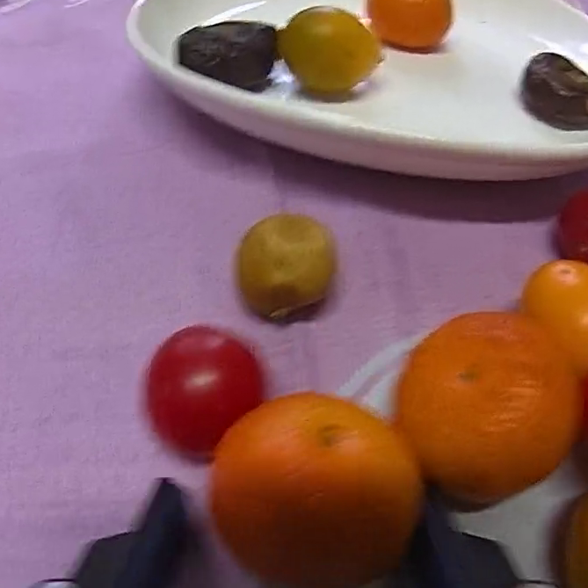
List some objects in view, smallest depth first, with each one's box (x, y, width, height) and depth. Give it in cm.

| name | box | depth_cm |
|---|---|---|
| red cherry tomato | [145, 325, 120, 130] | 11.6 |
| yellow cherry tomato | [278, 7, 103, 90] | 18.5 |
| brown dried date | [176, 20, 102, 71] | 18.9 |

